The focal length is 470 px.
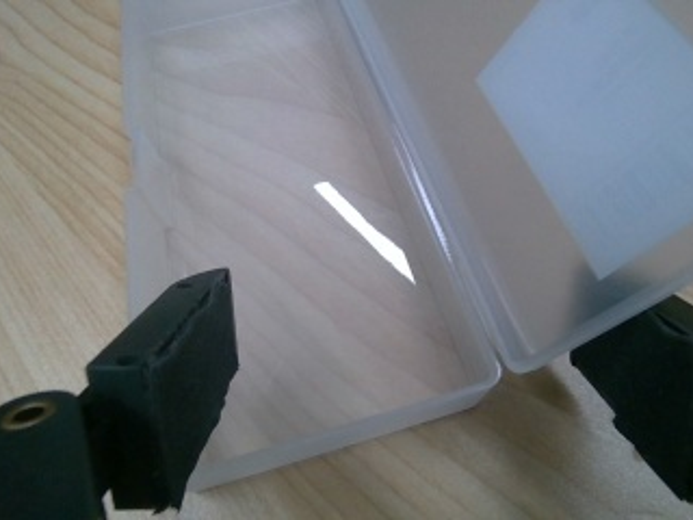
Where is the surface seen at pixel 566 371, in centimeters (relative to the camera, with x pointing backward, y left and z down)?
(-10.9, -5.2, 2.6)

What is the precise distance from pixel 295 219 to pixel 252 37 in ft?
0.287

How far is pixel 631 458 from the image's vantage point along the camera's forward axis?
0.098 meters

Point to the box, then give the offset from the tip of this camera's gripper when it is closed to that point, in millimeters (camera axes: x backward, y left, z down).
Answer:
(265,217), offset (-26, 37, -21)

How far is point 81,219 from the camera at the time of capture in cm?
14.4

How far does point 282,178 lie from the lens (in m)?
0.145

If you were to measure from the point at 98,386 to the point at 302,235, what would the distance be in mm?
78

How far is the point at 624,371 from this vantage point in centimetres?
7.6

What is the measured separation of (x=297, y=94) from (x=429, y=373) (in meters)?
0.105

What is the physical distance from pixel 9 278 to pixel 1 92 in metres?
0.085

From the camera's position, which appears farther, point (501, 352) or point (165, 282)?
point (165, 282)

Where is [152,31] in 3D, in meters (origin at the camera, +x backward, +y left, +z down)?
(-0.186, 0.076, -0.090)

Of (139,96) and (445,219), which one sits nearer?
(445,219)

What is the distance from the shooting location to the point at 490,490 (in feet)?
0.320

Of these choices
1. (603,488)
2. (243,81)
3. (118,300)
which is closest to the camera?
(603,488)

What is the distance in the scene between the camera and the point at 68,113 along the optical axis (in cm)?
16.8

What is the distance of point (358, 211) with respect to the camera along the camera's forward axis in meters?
0.136

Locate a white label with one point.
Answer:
[631,141]

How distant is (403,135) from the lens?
0.134 m
